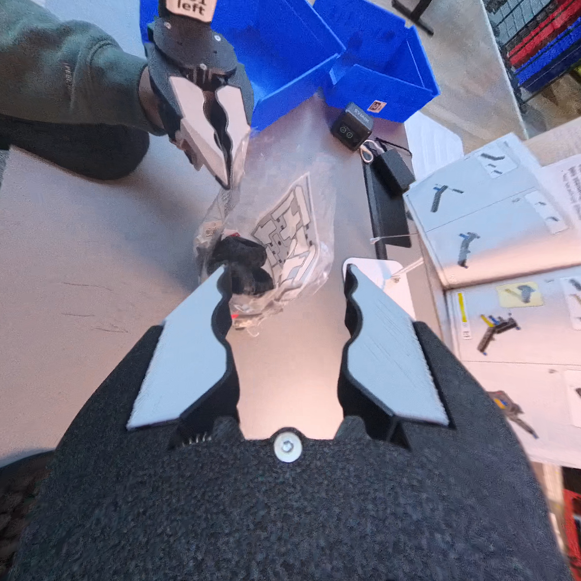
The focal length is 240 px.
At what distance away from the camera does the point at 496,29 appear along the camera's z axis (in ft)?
11.740

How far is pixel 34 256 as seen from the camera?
28.8cm

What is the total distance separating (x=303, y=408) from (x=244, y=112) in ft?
1.263

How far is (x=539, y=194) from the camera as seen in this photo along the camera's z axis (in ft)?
0.876

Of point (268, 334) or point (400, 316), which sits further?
point (268, 334)

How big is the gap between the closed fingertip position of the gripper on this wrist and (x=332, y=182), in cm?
43.7

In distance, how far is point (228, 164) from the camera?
220mm

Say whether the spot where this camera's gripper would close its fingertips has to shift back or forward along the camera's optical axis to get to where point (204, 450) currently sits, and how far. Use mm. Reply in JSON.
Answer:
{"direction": "back", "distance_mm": 102}

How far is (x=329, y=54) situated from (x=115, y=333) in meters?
0.639

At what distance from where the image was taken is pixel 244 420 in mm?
338

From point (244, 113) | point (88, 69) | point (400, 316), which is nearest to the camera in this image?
point (400, 316)

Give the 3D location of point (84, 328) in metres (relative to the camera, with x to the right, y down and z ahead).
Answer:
(-0.246, 0.045, 0.291)

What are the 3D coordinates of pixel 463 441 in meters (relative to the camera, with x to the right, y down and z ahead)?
(0.040, 0.035, 0.057)

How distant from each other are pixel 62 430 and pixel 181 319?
0.982 ft

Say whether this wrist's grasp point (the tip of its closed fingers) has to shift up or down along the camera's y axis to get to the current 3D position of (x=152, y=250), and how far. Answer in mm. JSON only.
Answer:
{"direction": "up", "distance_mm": 42}

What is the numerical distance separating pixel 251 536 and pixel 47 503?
0.133 feet

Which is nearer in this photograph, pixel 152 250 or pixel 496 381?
pixel 496 381

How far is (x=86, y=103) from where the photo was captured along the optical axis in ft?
0.906

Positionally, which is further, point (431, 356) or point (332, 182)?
point (332, 182)

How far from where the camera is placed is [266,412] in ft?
1.156

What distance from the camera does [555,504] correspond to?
596mm

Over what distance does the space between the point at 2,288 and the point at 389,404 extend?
0.402 metres

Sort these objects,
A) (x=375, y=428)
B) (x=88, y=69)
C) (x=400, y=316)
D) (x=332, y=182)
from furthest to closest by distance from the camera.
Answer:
1. (x=332, y=182)
2. (x=88, y=69)
3. (x=400, y=316)
4. (x=375, y=428)

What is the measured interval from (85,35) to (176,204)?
18.3cm

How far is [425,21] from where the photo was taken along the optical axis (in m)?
2.620

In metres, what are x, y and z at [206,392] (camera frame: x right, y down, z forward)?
(-0.023, 0.028, 0.066)

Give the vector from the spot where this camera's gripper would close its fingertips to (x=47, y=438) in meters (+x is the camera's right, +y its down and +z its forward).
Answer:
(-0.255, 0.170, 0.103)
